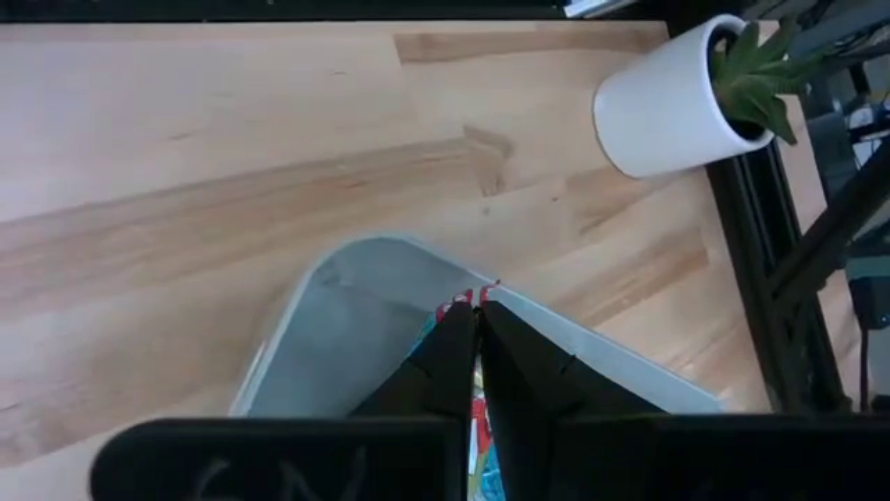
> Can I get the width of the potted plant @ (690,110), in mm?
71
